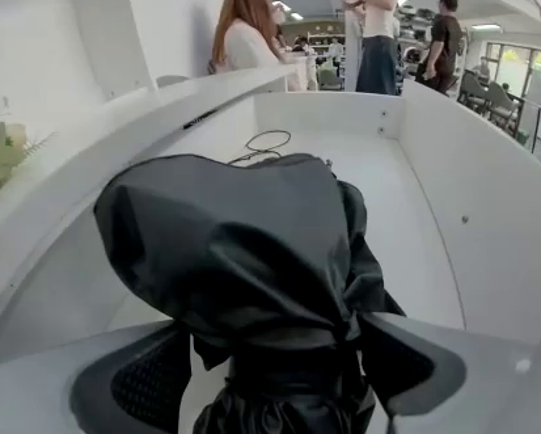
Input: Depth-wise, which is further back, the surface at (113,89) or the surface at (245,161)? Return JSON.
Output: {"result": "surface at (113,89)"}
Input: Compare the surface at (229,144) with the surface at (242,310): which one is closer to the camera? Return JSON.
Output: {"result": "surface at (242,310)"}
Input: How far is the surface at (299,119) from me, looking through this camera? Measure in cm. Return JSON.
Output: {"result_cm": 38}
Input: the depth at the surface at (244,154)? Measure in cm. Return JSON.
Output: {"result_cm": 34}
Input: Please compute the straight-line distance between the surface at (229,144) and the surface at (299,119). Measure in cm. Return JSON.
Output: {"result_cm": 16}
